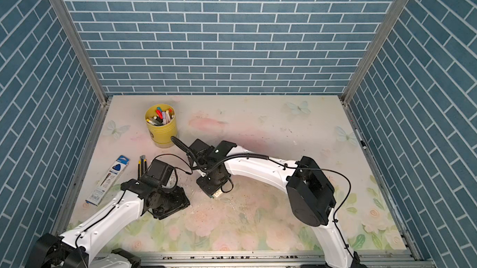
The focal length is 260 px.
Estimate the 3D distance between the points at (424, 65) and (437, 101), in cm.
12.5
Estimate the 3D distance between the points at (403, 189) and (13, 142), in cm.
125.9
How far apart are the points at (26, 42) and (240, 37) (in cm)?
71.9
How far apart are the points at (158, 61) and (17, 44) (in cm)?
49.3
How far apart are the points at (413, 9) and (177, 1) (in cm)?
80.7
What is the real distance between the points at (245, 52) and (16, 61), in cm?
78.0
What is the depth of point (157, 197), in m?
0.652
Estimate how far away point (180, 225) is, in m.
0.858
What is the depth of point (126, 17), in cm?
95.3
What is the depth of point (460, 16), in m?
0.695
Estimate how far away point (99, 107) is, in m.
1.256
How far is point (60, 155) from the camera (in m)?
0.932
